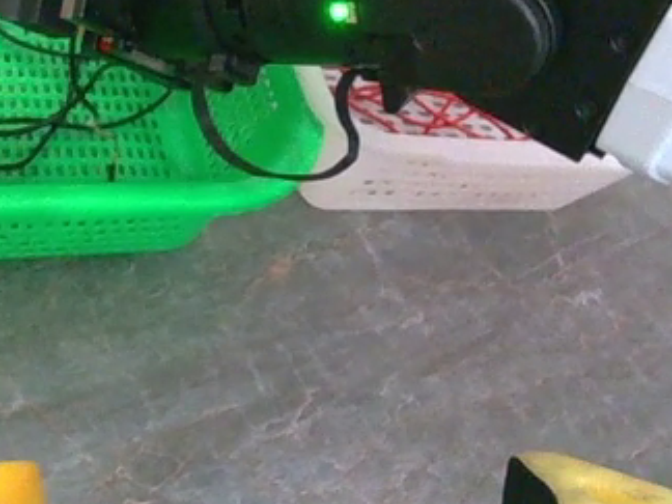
which is nearer, pixel column 592, row 434 or pixel column 662, row 324
Answer in a sentence. -> It looks like pixel column 592, row 434 is nearer.
Pixel column 502, row 44 is how far from the camera (centimeters)? Answer in a sentence. -> That's 21.5cm.
I want to know how far pixel column 502, row 44 is from pixel column 662, row 324. Answer in centimeters. Tell me briefly. -> Estimated: 38.0cm.
Which has the lower depth value, pixel column 519, row 222 or pixel column 662, row 104? Answer in a sentence. -> That's pixel column 662, row 104.
Using depth, how far is pixel column 662, row 104 from pixel column 204, row 281 (centimeters)? Tell me briefly. -> roughly 26.5cm
At what distance from the camera does pixel column 293, row 256 appear (centimeters)? Tell me briefly. -> About 45.7cm.
Pixel column 204, row 281 is how far from the camera (centimeters)? Answer in a sentence. -> I'd estimate 42.6cm.
